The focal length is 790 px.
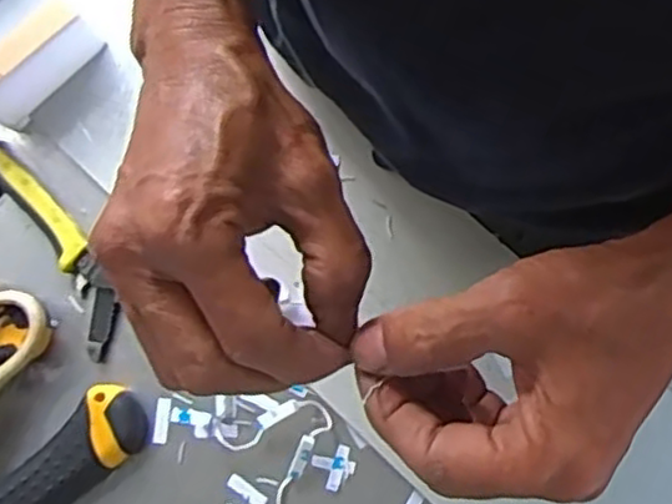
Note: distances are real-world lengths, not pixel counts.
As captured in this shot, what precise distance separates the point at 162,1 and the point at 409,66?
0.308 feet

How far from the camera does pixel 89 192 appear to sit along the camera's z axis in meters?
0.525

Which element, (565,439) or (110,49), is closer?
(565,439)

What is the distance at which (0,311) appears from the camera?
49.1 centimetres

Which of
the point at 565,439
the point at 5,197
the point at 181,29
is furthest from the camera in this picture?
the point at 5,197

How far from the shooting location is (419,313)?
271mm

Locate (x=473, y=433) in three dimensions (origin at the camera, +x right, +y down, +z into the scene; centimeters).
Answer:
(4.8, 6.1, 26.7)

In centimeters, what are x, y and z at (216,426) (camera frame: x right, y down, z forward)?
(-6.5, 9.9, 48.1)

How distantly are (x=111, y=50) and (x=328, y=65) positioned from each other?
0.681 ft

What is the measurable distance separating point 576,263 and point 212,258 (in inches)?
4.59

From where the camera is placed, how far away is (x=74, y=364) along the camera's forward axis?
504 mm

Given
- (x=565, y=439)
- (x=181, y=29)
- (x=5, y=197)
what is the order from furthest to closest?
(x=5, y=197), (x=181, y=29), (x=565, y=439)

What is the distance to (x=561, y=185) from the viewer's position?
0.329 metres

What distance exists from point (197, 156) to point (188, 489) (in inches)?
10.81

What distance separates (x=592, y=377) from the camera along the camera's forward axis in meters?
0.246

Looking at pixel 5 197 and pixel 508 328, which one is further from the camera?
pixel 5 197

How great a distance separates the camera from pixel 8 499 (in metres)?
0.474

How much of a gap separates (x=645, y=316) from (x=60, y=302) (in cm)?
38.1

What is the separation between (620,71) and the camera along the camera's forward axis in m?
0.272

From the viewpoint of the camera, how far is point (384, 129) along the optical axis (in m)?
0.378

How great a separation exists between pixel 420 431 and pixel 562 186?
0.125m

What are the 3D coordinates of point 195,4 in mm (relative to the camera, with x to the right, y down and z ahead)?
(-49, -90, 292)
